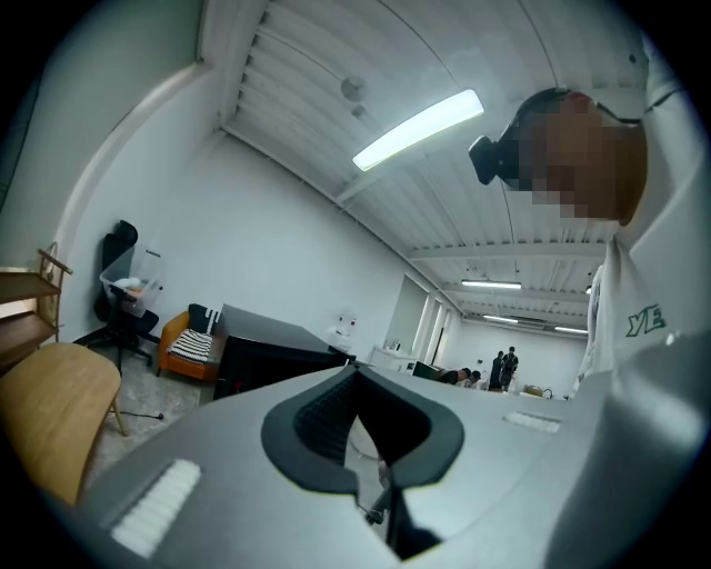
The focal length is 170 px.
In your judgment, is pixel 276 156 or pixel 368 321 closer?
pixel 276 156

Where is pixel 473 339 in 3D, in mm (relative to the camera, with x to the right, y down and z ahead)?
(3141, 1499, 3873)

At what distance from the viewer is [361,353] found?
9.130ft

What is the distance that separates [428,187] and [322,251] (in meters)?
1.614

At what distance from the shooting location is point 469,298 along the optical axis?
3841 millimetres

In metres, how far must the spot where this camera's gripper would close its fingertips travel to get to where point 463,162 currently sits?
1.955

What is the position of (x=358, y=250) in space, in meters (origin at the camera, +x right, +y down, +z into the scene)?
(0.018, -0.548, 2.707)

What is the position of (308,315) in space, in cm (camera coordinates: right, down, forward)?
(-67.6, 43.0, 224.6)

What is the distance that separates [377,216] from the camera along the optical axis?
2.654 metres

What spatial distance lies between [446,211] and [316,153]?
184.3cm

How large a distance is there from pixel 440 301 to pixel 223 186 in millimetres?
4790

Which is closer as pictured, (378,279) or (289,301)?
(289,301)

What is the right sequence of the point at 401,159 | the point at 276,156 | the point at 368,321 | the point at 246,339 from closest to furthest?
the point at 246,339
the point at 401,159
the point at 276,156
the point at 368,321

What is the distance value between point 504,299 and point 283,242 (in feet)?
15.741

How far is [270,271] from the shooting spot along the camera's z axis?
6.407 ft

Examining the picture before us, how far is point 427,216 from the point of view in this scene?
7.255 ft

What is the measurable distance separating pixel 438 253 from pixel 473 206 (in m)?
1.136

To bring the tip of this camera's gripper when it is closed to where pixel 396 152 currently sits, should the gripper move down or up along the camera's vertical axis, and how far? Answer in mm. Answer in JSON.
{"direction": "up", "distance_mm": 1141}

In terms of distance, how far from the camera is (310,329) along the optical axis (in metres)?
2.266

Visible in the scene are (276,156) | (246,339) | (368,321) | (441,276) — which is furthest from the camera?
(441,276)

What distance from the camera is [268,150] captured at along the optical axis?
1.663m

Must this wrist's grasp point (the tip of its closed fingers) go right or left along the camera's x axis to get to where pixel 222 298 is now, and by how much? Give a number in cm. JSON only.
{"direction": "left", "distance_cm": 155.3}

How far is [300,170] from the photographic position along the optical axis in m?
1.927

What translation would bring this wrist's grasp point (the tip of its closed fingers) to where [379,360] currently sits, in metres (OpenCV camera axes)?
(0.379, 1.285, 2.650)

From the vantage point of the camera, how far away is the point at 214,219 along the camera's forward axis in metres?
1.522

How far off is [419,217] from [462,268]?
1583 millimetres
